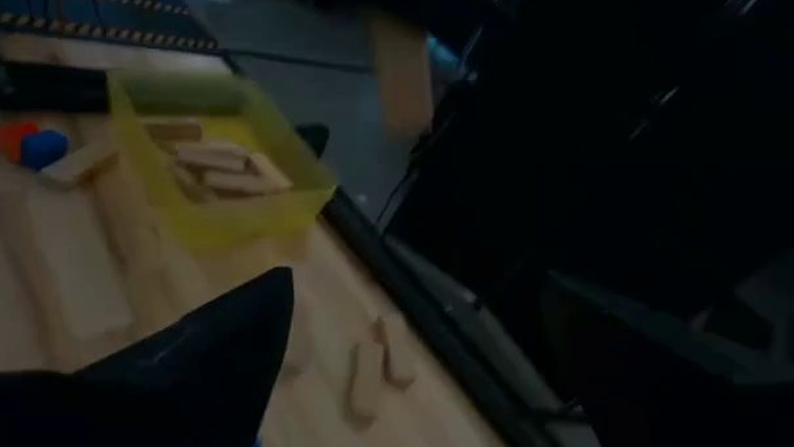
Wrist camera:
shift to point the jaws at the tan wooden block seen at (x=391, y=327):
Left 0.1 centimeters and down 21.6 centimeters
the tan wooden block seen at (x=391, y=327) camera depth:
45.2 centimeters
